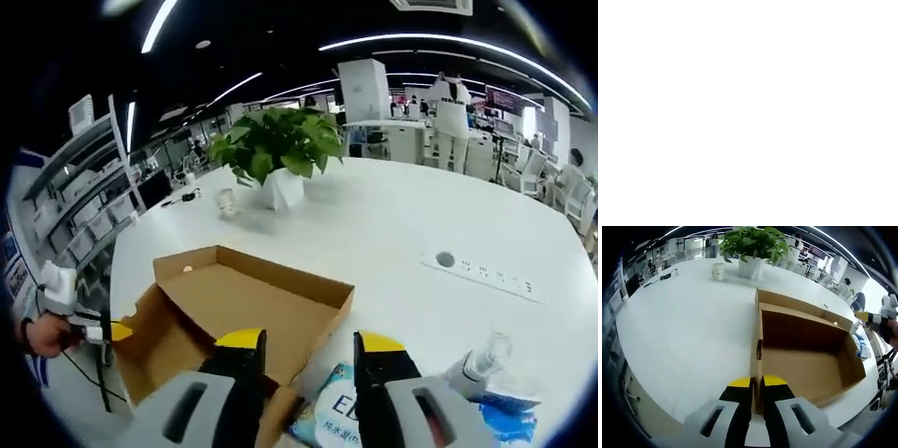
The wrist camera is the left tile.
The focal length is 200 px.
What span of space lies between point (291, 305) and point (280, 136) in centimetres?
38.6

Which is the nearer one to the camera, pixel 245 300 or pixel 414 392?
pixel 414 392

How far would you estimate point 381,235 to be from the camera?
0.403 meters

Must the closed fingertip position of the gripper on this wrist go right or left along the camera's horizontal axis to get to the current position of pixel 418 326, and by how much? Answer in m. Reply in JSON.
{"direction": "right", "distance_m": 0.139}

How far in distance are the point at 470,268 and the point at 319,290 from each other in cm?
28.3

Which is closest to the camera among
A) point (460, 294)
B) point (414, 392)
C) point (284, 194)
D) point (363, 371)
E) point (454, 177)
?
point (414, 392)

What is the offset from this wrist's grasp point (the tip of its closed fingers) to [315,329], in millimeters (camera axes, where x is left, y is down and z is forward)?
(4, 51, 91)

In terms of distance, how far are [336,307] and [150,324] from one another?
0.329 meters

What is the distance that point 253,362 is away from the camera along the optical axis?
72 mm

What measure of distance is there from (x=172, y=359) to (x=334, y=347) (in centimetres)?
26.7

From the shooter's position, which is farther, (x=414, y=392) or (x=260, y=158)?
(x=260, y=158)

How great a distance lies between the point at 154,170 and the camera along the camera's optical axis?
408.7 cm

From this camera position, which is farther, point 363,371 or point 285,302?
point 285,302

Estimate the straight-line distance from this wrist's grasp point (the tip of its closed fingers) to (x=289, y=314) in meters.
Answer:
0.130

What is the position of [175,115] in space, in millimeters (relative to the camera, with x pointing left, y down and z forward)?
(3732, -3518, 3737)

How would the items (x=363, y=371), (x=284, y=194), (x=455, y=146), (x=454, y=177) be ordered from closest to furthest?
1. (x=363, y=371)
2. (x=284, y=194)
3. (x=454, y=177)
4. (x=455, y=146)

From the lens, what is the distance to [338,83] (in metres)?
4.185

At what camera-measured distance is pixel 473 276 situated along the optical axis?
25.8 centimetres

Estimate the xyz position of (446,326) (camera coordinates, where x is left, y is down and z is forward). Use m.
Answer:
(-0.193, 0.121, 0.211)

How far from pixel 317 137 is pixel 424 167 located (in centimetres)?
56.0

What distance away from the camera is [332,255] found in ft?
1.241

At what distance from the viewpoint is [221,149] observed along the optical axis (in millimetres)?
452

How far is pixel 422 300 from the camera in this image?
0.257 meters

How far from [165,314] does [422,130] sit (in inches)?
130.77

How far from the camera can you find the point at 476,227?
0.355 metres

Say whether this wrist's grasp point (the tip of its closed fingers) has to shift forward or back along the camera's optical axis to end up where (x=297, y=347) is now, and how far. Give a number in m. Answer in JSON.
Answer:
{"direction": "forward", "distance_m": 0.059}

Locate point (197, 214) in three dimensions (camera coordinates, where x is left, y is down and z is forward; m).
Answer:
(0.446, -0.102, 0.694)
